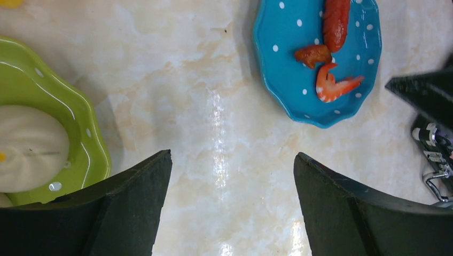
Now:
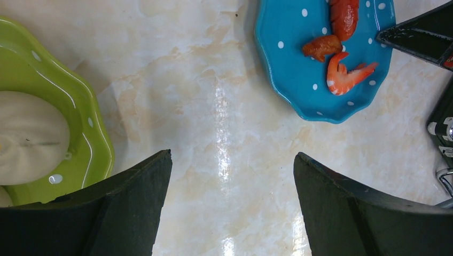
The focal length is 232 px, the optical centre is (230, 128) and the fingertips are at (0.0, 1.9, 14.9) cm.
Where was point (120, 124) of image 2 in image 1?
[116, 134]
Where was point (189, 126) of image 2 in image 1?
[182, 135]
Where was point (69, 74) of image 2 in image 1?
[69, 88]
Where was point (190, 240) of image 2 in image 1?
[183, 244]
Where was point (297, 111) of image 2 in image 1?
[288, 112]
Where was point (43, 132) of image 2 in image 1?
[44, 142]
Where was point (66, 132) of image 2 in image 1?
[66, 142]
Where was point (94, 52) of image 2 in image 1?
[92, 67]
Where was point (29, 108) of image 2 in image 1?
[32, 120]
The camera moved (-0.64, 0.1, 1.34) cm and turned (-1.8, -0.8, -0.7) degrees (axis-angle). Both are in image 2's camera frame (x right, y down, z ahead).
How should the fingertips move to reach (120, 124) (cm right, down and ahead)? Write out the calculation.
Same point in image 1: (116, 134)
Lens distortion: small
With the camera's turn undone = (116, 134) rotated by (1.8, 0.8, 0.7) degrees = (120, 125)
Parallax in y = 125 − 124 = 1 px, too small to triangulate
Depth ≈ 19.1 cm
Right of the camera = (x − centre x) × depth / focal length = (120 − 230) × 19.1 / 232 = -9.1 cm
Down from the camera = (y − centre y) × depth / focal length = (124 − 128) × 19.1 / 232 = -0.3 cm
Offset = (right, down, depth) − fingertips = (-9.1, -0.3, 19.1) − (0.0, 1.9, 14.9) = (-9.1, -2.2, 4.2) cm
Between the fingers? no
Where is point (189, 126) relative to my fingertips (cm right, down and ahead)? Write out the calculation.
Same point in image 1: (182, 135)
Lens distortion: small
With the camera's turn undone = (182, 135) rotated by (1.8, 0.8, 0.7) degrees = (185, 127)
Parallax in x = 185 − 189 = -4 px, too small to triangulate
Depth ≈ 21.6 cm
Right of the camera = (x − centre x) × depth / focal length = (189 − 230) × 21.6 / 232 = -3.8 cm
Down from the camera = (y − centre y) × depth / focal length = (126 − 128) × 21.6 / 232 = -0.2 cm
Offset = (right, down, depth) − fingertips = (-3.8, -0.2, 21.6) − (0.0, 1.9, 14.9) = (-3.8, -2.1, 6.7) cm
Between the fingers? no
